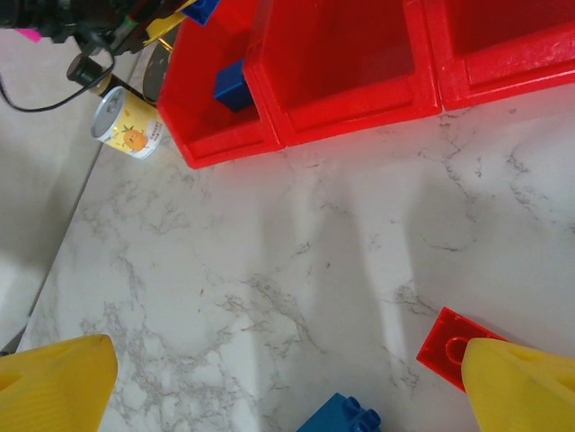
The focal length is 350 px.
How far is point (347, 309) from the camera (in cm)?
24.1
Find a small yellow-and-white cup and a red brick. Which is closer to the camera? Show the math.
Small yellow-and-white cup: at (127, 126), depth ≈ 43.7 cm
Red brick: at (446, 346), depth ≈ 17.9 cm
Comparison: 17.9 < 43.7
Closer: red brick
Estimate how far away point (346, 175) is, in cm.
27.6
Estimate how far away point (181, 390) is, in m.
0.307
